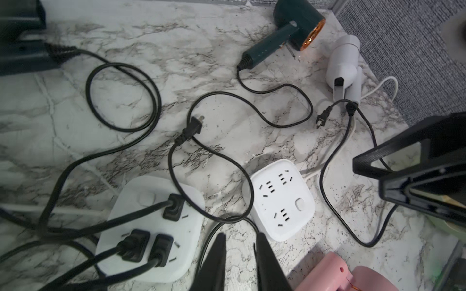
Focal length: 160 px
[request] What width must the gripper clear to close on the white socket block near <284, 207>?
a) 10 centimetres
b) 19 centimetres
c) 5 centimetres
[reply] a
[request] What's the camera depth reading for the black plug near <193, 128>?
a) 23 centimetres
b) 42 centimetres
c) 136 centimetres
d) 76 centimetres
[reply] a
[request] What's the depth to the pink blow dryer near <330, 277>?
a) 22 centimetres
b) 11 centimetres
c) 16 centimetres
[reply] a
